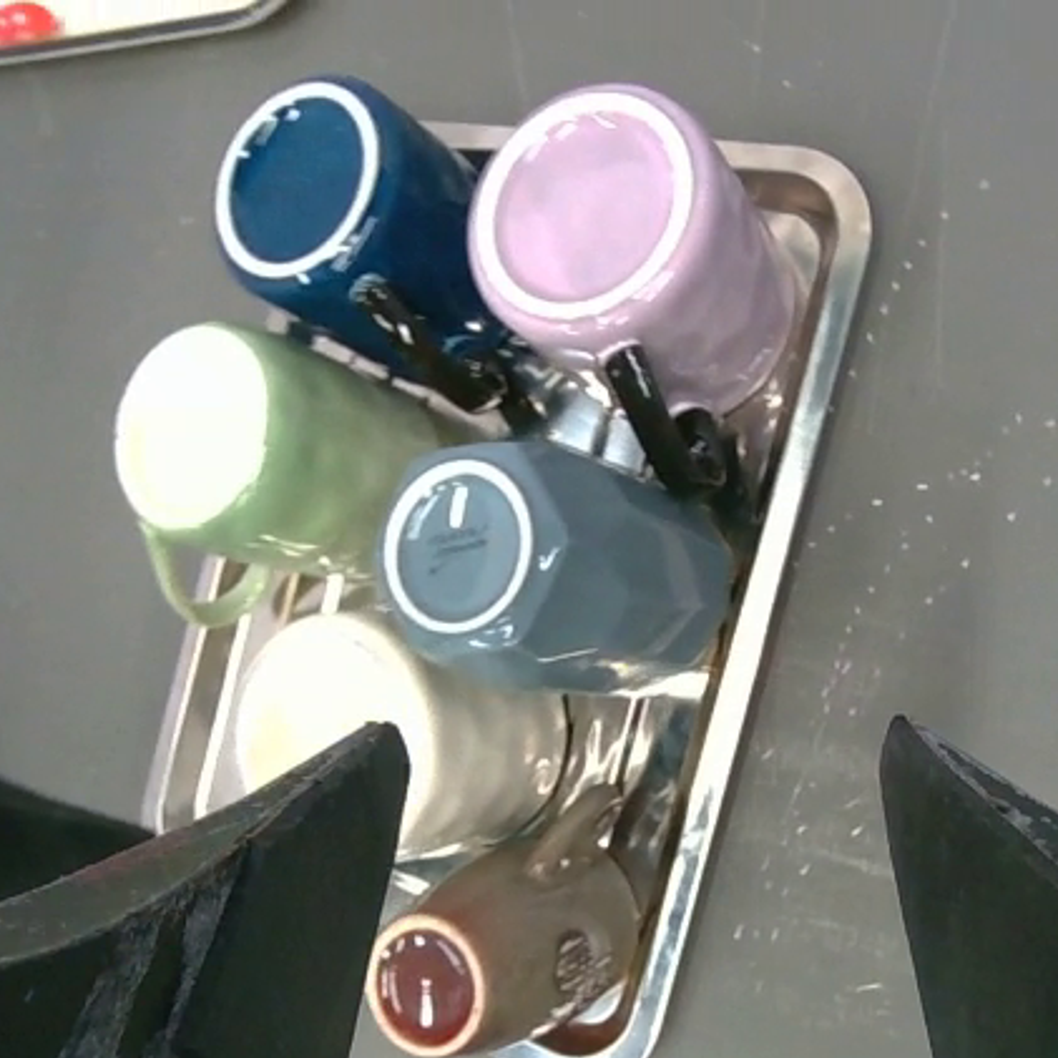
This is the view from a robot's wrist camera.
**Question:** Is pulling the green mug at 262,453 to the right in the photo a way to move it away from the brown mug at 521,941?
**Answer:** no

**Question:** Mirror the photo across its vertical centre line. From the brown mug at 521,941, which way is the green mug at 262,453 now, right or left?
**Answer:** right

